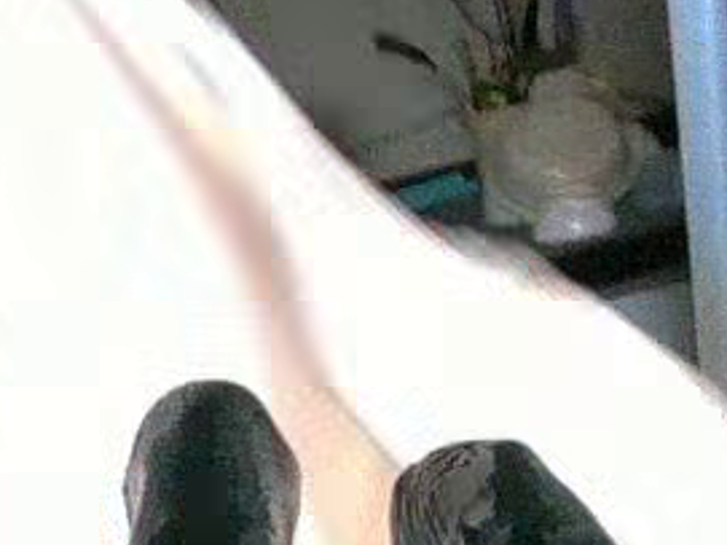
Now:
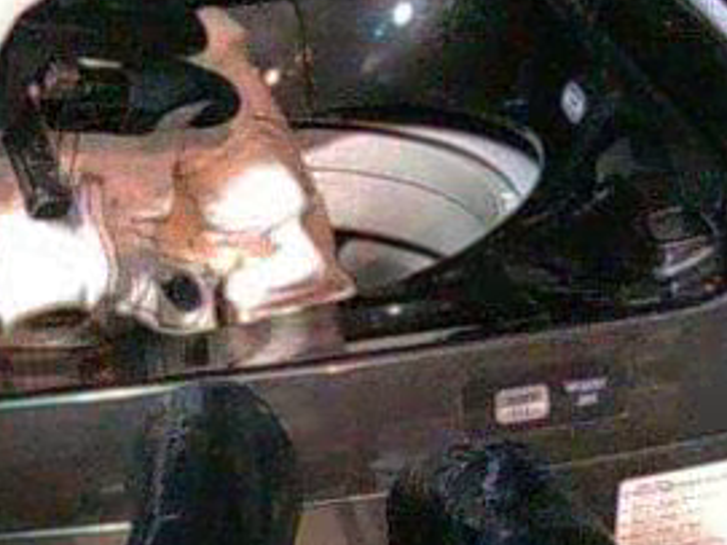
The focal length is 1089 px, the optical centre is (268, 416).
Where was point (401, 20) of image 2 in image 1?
hidden
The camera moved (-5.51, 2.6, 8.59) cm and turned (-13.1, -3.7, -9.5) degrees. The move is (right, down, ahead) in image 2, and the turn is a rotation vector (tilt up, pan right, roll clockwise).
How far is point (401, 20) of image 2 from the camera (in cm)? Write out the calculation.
In image 1: hidden, so can't triangulate
Depth by eye ≈ 64.8 cm
